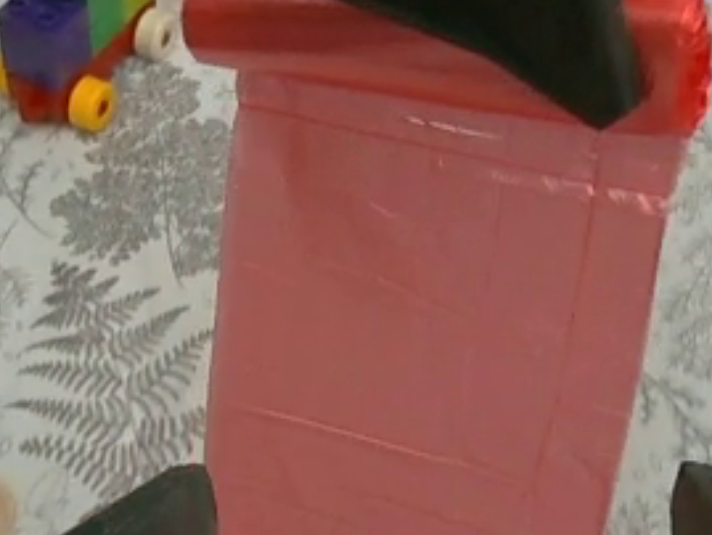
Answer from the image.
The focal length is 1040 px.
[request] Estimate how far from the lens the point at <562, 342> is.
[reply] The depth is 231 mm.
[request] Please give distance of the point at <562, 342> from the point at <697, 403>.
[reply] Around 313 mm, point to point.
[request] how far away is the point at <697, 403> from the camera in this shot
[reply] Depth: 513 mm.
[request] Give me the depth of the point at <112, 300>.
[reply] Looks like 518 mm.
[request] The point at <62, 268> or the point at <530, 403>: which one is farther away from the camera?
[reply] The point at <62, 268>.
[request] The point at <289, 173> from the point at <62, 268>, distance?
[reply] It's about 309 mm.
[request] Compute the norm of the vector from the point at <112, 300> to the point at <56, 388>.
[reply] It comes to 54 mm.
